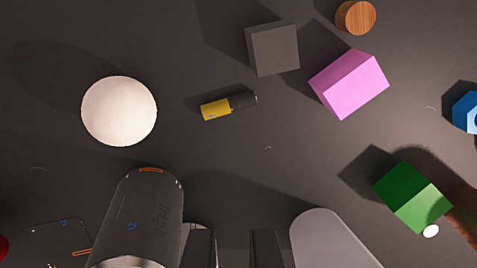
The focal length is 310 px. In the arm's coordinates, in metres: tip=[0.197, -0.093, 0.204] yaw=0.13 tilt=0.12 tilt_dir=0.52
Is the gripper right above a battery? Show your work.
Battery: pixel (229, 105)
Spot straight below the gripper: (212, 105)
Gap right in the image ≈ 0.015 m
Gap up in the image ≈ 0.000 m
Image right, in the arm's axes = (cos(yaw), sin(yaw)) = (cos(0.13), sin(0.13)) = (0.992, 0.130)
Image up, in the arm's axes = (-sin(yaw), cos(yaw)) = (-0.130, 0.992)
Move = gap right × image right + gap up × image up = 0.015 × (0.992, 0.130) + 0.000 × (-0.130, 0.992) = (0.015, 0.002) m
New position = tip + move = (0.197, -0.093) + (0.015, 0.002) = (0.212, -0.091) m
Distance to move = √(0.015² + 0.002²) = 0.015 m
Lined up (within 0.02 m)? 0.015 < 0.02, so yes
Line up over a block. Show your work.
Block: pixel (349, 83)
Spot straight below the gripper: (212, 105)
Gap right in the image ≈ 0.112 m
Gap up in the image ≈ 0.024 m
Image right, in the arm's axes = (cos(yaw), sin(yaw)) = (cos(0.13), sin(0.13)) = (0.992, 0.130)
Image up, in the arm's axes = (-sin(yaw), cos(yaw)) = (-0.130, 0.992)
Move = gap right × image right + gap up × image up = 0.112 × (0.992, 0.130) + 0.024 × (-0.130, 0.992) = (0.108, 0.038) m
New position = tip + move = (0.197, -0.093) + (0.108, 0.038) = (0.305, -0.055) m
Distance to move = √(0.108² + 0.038²) = 0.114 m
Lined up before moving (within 0.02 m)? 0.114 ≥ 0.02, so no
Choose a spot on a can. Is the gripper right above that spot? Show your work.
Can: pixel (141, 222)
Spot straight below the gripper: (212, 105)
Gap right in the image ≈ -0.057 m
Gap up in the image ≈ -0.064 m
Image right, in the arm's axes = (cos(yaw), sin(yaw)) = (cos(0.13), sin(0.13)) = (0.992, 0.130)
Image up, in the arm's axes = (-sin(yaw), cos(yaw)) = (-0.130, 0.992)
Move = gap right × image right + gap up × image up = -0.057 × (0.992, 0.130) + (-0.064) × (-0.130, 0.992) = (-0.048, -0.071) m
New position = tip + move = (0.197, -0.093) + (-0.048, -0.071) = (0.149, -0.164) m
Distance to move = √((-0.048)² + (-0.071)²) = 0.086 m
Lined up (within 0.02 m)? 0.086 ≥ 0.02, so no
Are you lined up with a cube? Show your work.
Cube: pixel (272, 48)
Spot straight below the gripper: (212, 105)
Gap right in the image ≈ 0.047 m
Gap up in the image ≈ 0.052 m
Image right, in the arm's axes = (cos(yaw), sin(yaw)) = (cos(0.13), sin(0.13)) = (0.992, 0.130)
Image up, in the arm's axes = (-sin(yaw), cos(yaw)) = (-0.130, 0.992)
Move = gap right × image right + gap up × image up = 0.047 × (0.992, 0.130) + 0.052 × (-0.130, 0.992) = (0.040, 0.058) m
New position = tip + move = (0.197, -0.093) + (0.040, 0.058) = (0.237, -0.035) m
Distance to move = √(0.040² + 0.058²) = 0.070 m
Lined up (within 0.02 m)? 0.070 ≥ 0.02, so no
